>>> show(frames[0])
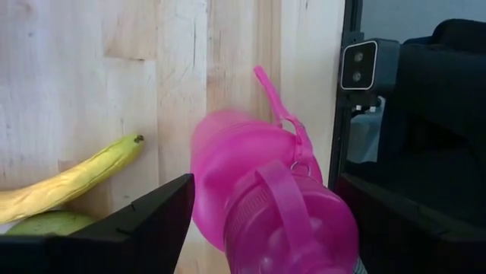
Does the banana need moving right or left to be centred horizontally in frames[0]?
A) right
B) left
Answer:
A
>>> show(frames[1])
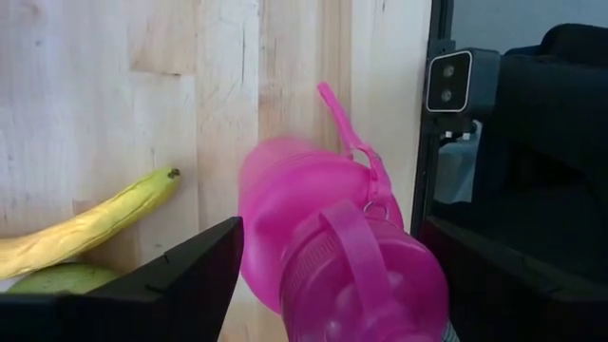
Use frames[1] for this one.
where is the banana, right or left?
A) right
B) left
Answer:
B
